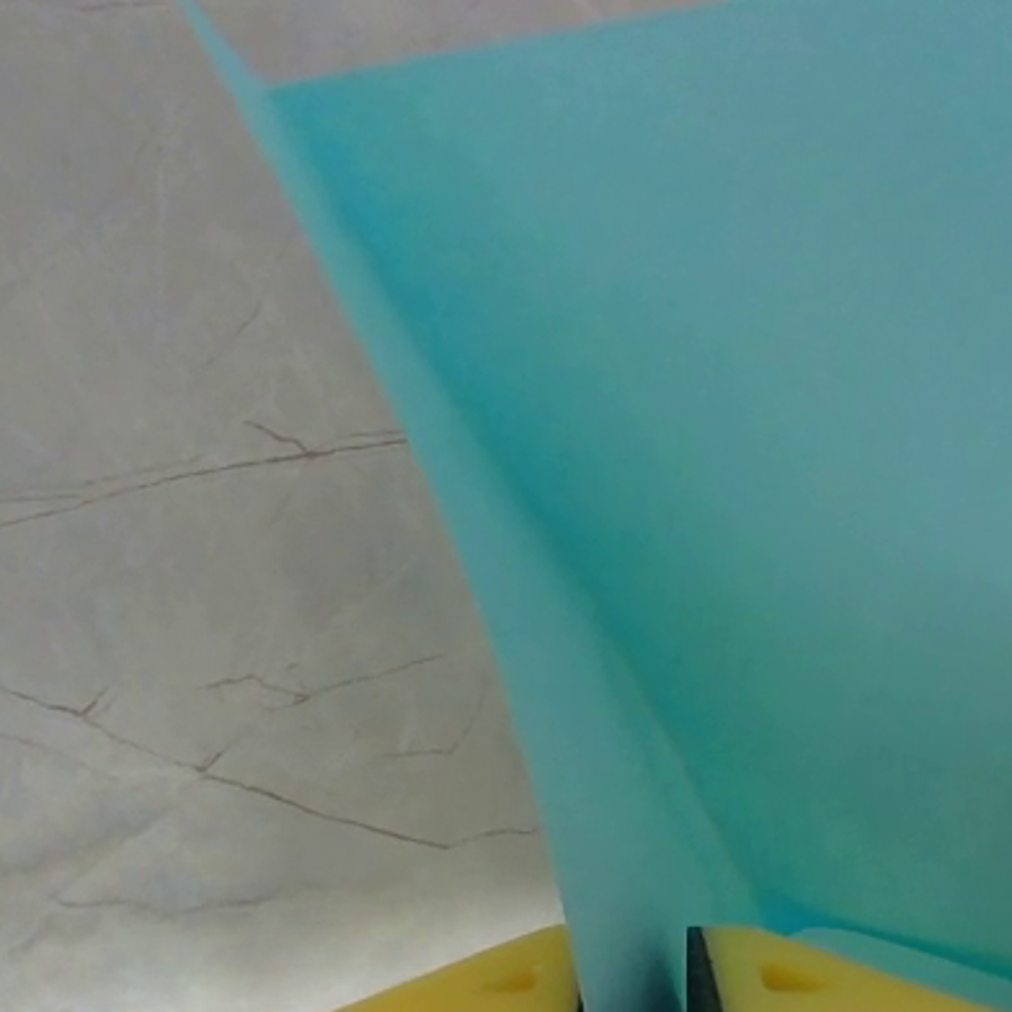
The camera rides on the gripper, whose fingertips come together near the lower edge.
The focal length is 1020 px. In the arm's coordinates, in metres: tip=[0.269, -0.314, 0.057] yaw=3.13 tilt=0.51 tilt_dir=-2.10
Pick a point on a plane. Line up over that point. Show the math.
Plane: at (811, 489)
Where the gripper would land: (649, 978)
Gap right in the picture ≈ 0.029 m
Gap up in the picture ≈ 0.047 m
Picture right, in the arm's axes = (cos(yaw), sin(yaw)) = (cos(3.13), sin(3.13)) = (-1.000, 0.012)
Picture up, in the arm's axes = (-sin(yaw), cos(yaw)) = (-0.012, -1.000)
Move = gap right × picture right + gap up × picture up = 0.029 × (-1.000, 0.012) + 0.047 × (-0.012, -1.000) = (-0.030, -0.047) m
Target = tip + move = (0.269, -0.314) + (-0.030, -0.047) = (0.239, -0.361) m
Length of the move = √((-0.030)² + (-0.047)²) = 0.056 m
Lined up already (within 0.02 m)? 0.056 ≥ 0.02, so no
